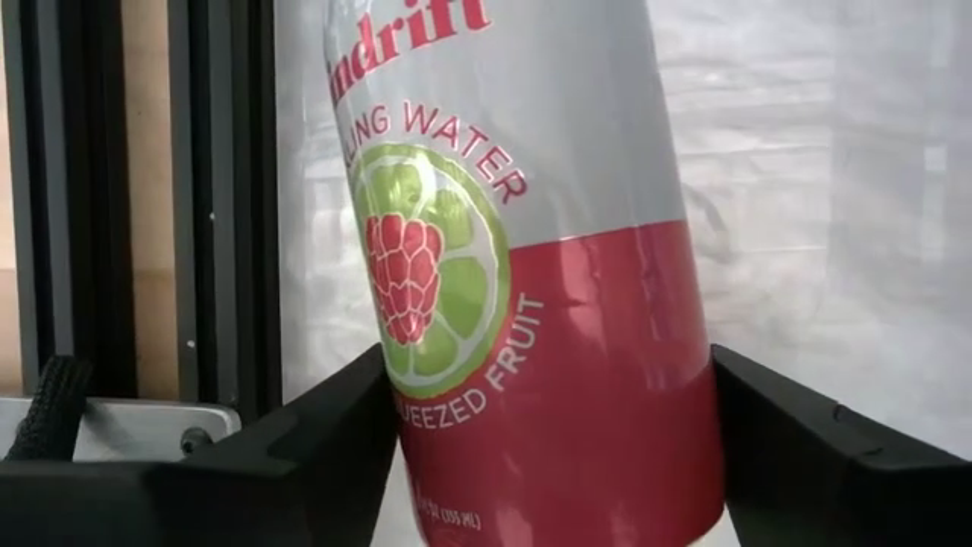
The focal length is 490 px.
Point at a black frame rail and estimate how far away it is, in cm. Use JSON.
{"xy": [63, 32], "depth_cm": 14.0}
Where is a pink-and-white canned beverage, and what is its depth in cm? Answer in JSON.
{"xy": [497, 96], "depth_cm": 7.2}
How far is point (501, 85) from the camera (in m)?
0.07
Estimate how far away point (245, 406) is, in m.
0.14
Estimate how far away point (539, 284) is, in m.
0.07
